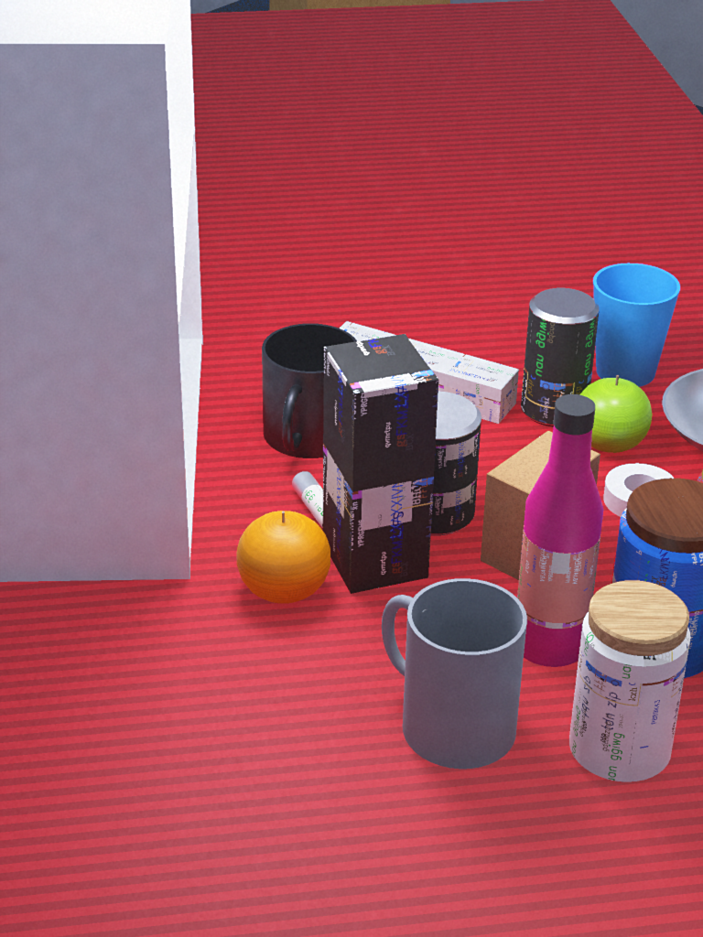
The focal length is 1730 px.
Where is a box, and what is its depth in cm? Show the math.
Pixel: (378, 460)
Edge pixels: (379, 588), (381, 338)
Size in pixels = sqrt((381 - 379)^2 + (588 - 338)^2) = 250 px
True size: about 21.5 cm
Depth = focal length * true size / size in pixels = 1730 * 21.5 / 250 = 148.8 cm
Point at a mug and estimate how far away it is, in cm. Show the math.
Pixel: (297, 389)
Edge pixels: (278, 450), (315, 323)
Size in pixels = sqrt((315 - 278)^2 + (450 - 323)^2) = 132 px
True size: about 12.8 cm
Depth = focal length * true size / size in pixels = 1730 * 12.8 / 132 = 167.8 cm
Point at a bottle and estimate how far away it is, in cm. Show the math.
Pixel: (561, 539)
Edge pixels: (523, 526), (600, 534)
Size in pixels = sqrt((600 - 523)^2 + (534 - 526)^2) = 77 px
True size: about 5.9 cm
Depth = focal length * true size / size in pixels = 1730 * 5.9 / 77 = 132.6 cm
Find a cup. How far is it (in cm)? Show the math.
Pixel: (632, 324)
Edge pixels: (599, 316), (667, 331)
Size in pixels = sqrt((667 - 599)^2 + (331 - 316)^2) = 70 px
True size: about 6.9 cm
Depth = focal length * true size / size in pixels = 1730 * 6.9 / 70 = 170.5 cm
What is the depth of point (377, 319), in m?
1.850
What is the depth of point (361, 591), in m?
1.465
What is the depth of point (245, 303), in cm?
187.5
